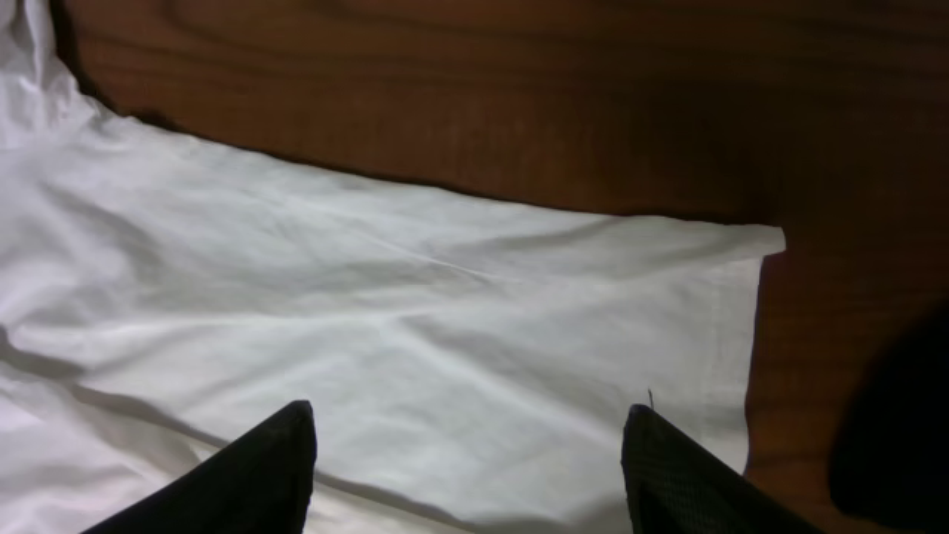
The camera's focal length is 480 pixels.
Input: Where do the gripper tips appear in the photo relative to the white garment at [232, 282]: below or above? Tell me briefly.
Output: In the photo, the gripper tips are below the white garment at [232, 282].
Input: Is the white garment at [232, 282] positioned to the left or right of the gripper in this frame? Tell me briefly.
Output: Left.
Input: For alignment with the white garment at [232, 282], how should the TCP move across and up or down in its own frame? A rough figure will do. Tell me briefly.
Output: Go 14 cm to the left and 5 cm down.
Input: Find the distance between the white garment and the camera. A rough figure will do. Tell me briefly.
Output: Around 28 cm.
